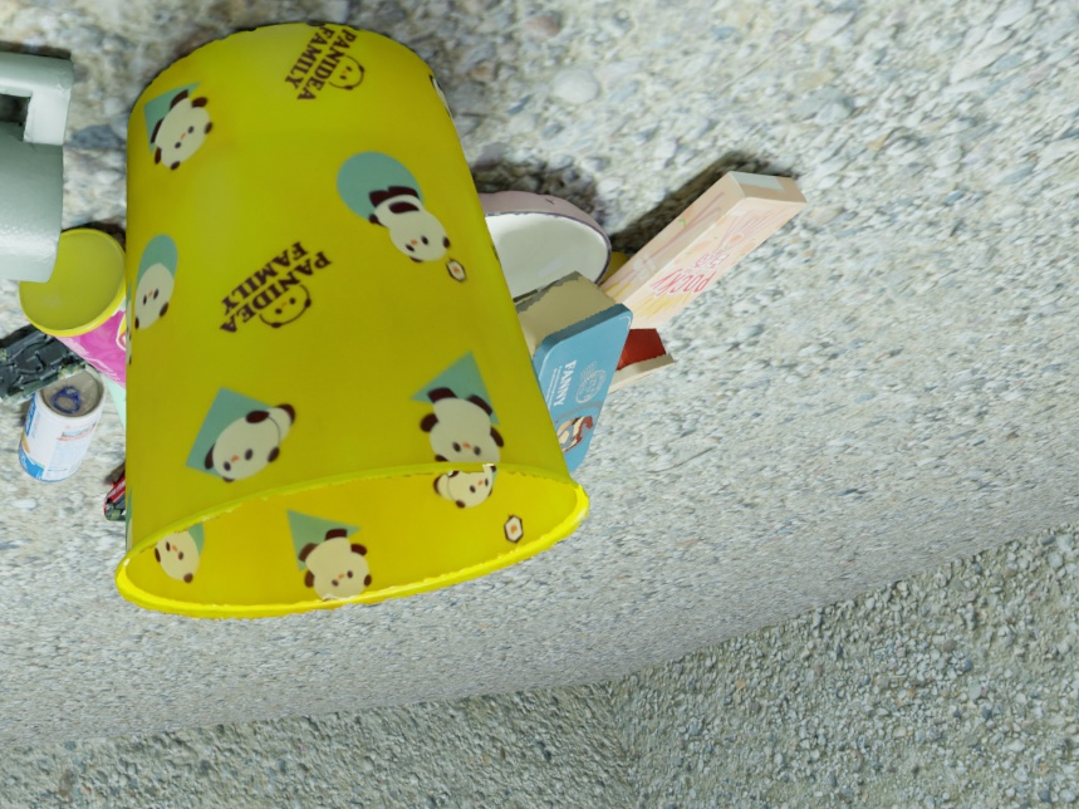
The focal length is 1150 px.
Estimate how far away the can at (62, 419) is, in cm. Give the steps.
Opposite edges: (88, 370), (44, 482)
Actual size ≈ 9.6 cm
Size in the image = sqrt((88 - 44)^2 + (482 - 370)^2) = 120 px
Depth = focal length * actual size / size in the image = 1150 * 9.6 / 120 = 92.0 cm
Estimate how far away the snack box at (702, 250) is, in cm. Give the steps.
Opposite edges: (631, 324), (796, 183)
Actual size ≈ 15.7 cm
Size in the image = sqrt((796 - 631)^2 + (324 - 183)^2) = 217 px
Depth = focal length * actual size / size in the image = 1150 * 15.7 / 217 = 83.2 cm
